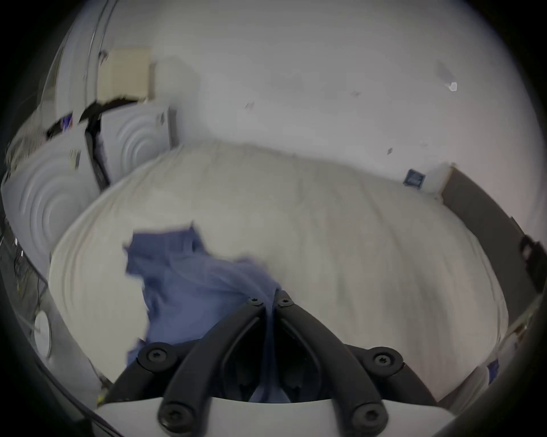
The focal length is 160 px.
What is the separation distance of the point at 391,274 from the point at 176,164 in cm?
91.3

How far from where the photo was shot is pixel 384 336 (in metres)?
0.217

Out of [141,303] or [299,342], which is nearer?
[299,342]

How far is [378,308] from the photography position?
0.265 m

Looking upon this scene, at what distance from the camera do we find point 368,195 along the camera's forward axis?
63.7 cm

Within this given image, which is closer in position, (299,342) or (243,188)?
(299,342)

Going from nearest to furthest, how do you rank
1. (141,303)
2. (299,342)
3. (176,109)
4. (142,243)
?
(299,342)
(141,303)
(142,243)
(176,109)

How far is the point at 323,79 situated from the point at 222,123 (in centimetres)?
74.1

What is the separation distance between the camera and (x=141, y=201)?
16.74 inches

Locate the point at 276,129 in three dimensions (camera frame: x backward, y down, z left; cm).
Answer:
(-96.7, -59.9, -1.9)

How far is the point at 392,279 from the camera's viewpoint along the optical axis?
320 millimetres

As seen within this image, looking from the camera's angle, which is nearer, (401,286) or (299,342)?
(299,342)

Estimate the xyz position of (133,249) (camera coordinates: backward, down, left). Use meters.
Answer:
(-0.272, 0.067, 0.317)

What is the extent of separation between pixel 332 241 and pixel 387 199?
47.5 centimetres

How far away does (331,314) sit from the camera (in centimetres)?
25.8

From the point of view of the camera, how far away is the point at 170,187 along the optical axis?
19.63 inches

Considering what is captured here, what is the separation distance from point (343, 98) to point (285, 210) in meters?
0.862

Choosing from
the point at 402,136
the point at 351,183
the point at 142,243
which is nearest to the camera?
the point at 142,243

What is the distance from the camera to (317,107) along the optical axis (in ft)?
2.720

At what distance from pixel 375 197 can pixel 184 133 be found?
140.5cm

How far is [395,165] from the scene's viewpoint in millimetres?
918

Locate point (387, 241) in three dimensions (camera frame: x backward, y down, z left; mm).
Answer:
(-417, 69, -350)

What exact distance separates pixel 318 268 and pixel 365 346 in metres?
0.194
